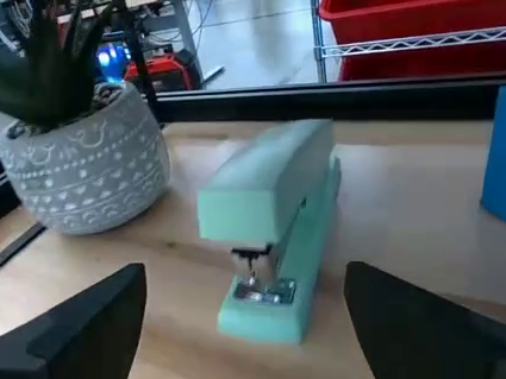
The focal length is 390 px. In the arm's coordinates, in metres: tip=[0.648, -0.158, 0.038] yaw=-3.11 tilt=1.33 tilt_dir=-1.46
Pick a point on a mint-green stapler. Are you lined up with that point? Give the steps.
Mint-green stapler: at (276, 226)
Where the gripper would land if lowered straight down: (287, 372)
Error right in the image ≈ 0.010 m, after correcting for the viewing angle (in raw pixels, the point is left of the landing spot)
Error up in the image ≈ 0.022 m
Image right, in the arm's axes = (cos(yaw), sin(yaw)) = (cos(-3.11), sin(-3.11)) = (-1.000, -0.032)
Image up, in the arm's axes = (-sin(yaw), cos(yaw)) = (0.032, -1.000)
Move = error right × image right + error up × image up = 0.010 × (-1.000, -0.032) + 0.022 × (0.032, -1.000) = (-0.009, -0.022) m
New position = tip + move = (0.648, -0.158) + (-0.009, -0.022) = (0.639, -0.180) m
Distance to move = √((-0.009)² + (-0.022)²) = 0.024 m
Lined up (within 0.02 m)? 0.024 ≥ 0.02, so no
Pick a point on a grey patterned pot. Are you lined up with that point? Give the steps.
Grey patterned pot: at (83, 155)
Where the gripper would land if lowered straight down: (287, 372)
Error right in the image ≈ -0.080 m
Error up in the image ≈ 0.104 m
Image right, in the arm's axes = (cos(yaw), sin(yaw)) = (cos(-3.11), sin(-3.11)) = (-1.000, -0.032)
Image up, in the arm's axes = (-sin(yaw), cos(yaw)) = (0.032, -1.000)
Move = error right × image right + error up × image up = -0.080 × (-1.000, -0.032) + 0.104 × (0.032, -1.000) = (0.083, -0.101) m
New position = tip + move = (0.648, -0.158) + (0.083, -0.101) = (0.731, -0.259) m
Distance to move = √(0.083² + (-0.101)²) = 0.131 m
Lined up (within 0.02 m)? 0.131 ≥ 0.02, so no
